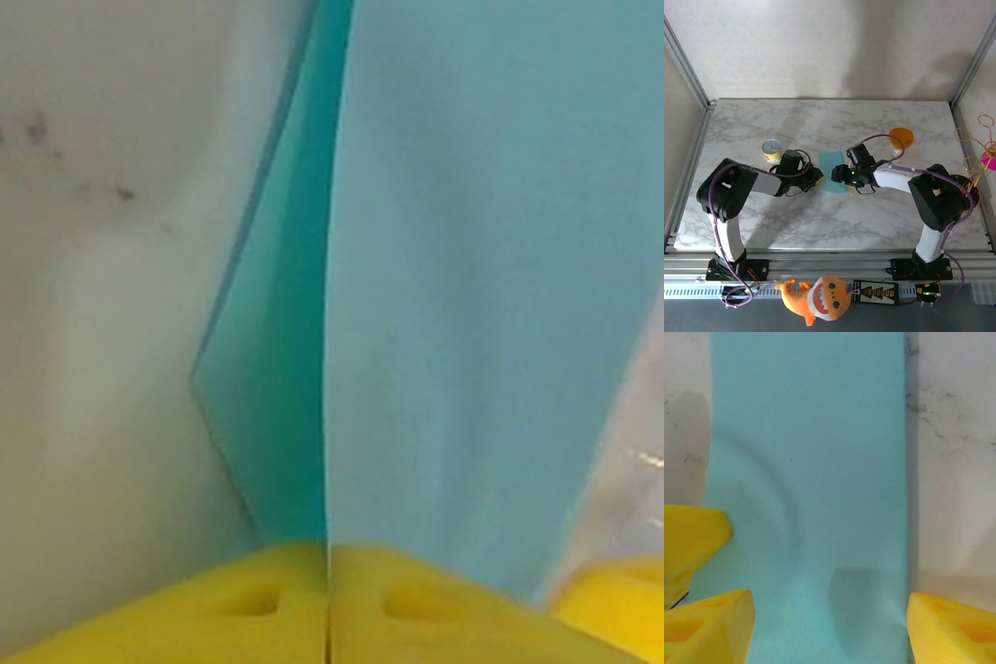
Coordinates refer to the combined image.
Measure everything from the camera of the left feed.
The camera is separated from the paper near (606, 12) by 12.1 centimeters.
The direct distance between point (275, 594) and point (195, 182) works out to 3.1 centimeters.
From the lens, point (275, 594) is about 8.2 centimeters away.
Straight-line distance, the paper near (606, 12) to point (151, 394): 7.2 centimeters.
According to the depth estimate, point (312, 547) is 8.9 centimeters from the camera.
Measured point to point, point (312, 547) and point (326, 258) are 2.3 centimeters apart.
